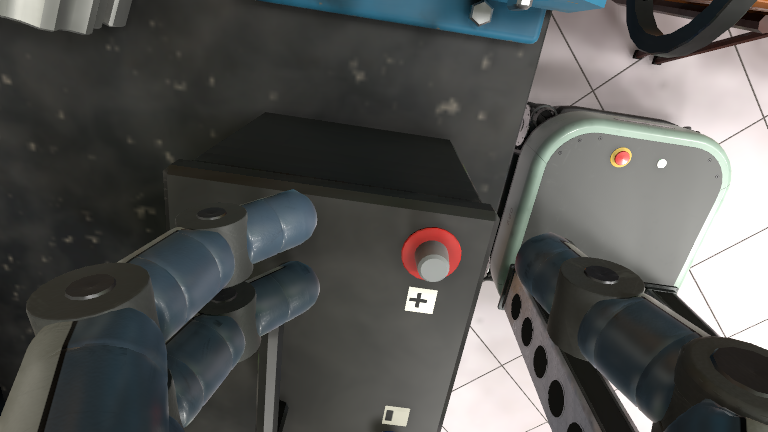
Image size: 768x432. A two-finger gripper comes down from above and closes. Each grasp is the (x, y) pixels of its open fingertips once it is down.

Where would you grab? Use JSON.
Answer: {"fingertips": [[395, 259], [468, 248]]}

